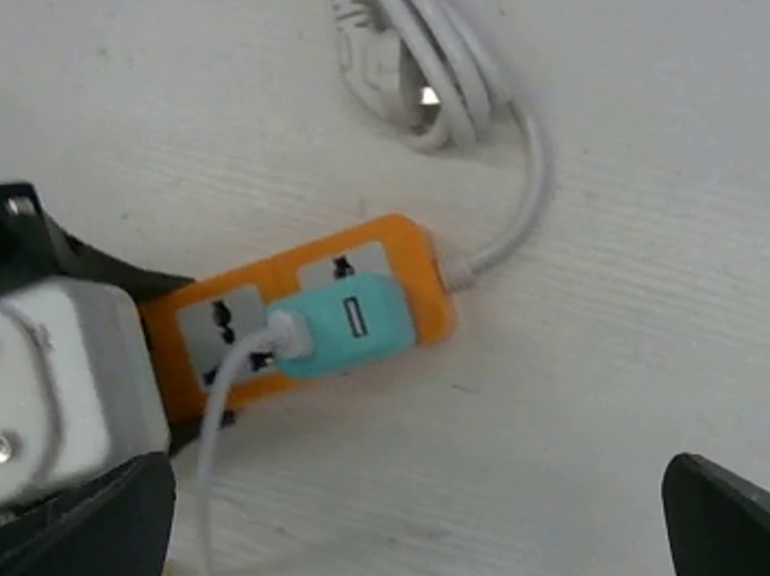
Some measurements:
Does nudging the orange socket strip on its right side, as the camera sees it, move it closer or farther, relative to the teal plug?
=> farther
Left or right: which direction should I push the orange socket strip to widen its gap from the photo's centre line?
=> left
